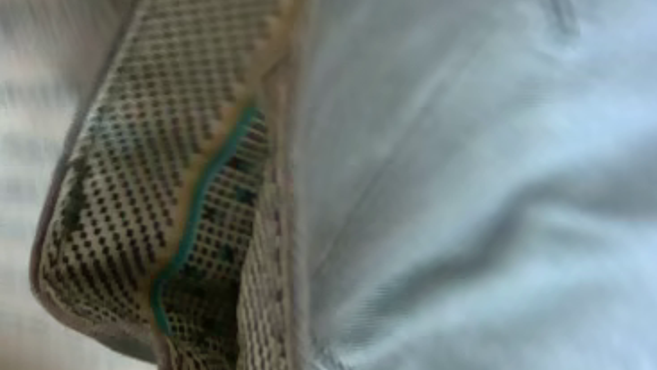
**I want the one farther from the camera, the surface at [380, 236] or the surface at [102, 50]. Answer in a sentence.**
The more distant is the surface at [380, 236].

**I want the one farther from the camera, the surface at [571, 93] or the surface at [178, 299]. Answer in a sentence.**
The more distant is the surface at [571, 93].

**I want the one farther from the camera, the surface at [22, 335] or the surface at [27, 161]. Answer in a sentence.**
The more distant is the surface at [22, 335].

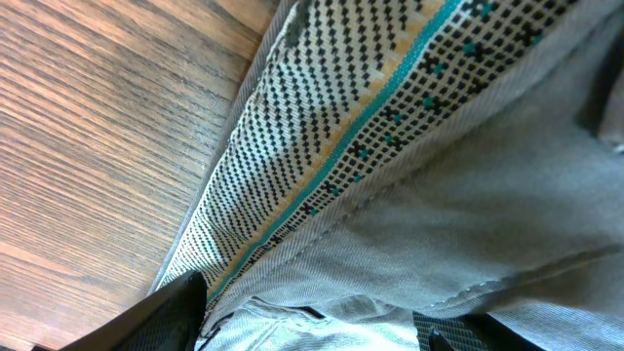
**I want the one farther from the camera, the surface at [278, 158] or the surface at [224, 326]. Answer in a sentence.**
The more distant is the surface at [224, 326].

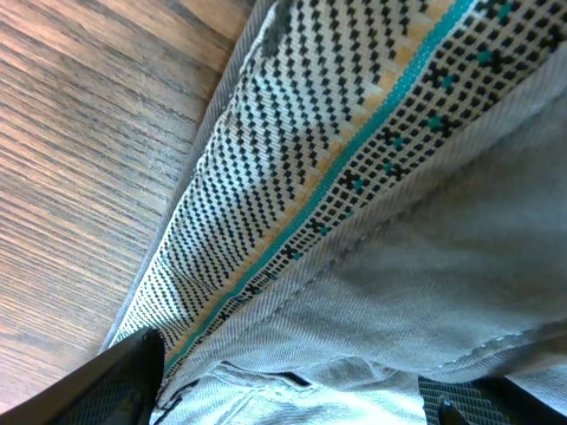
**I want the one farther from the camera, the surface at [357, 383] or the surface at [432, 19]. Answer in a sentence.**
The more distant is the surface at [357, 383].

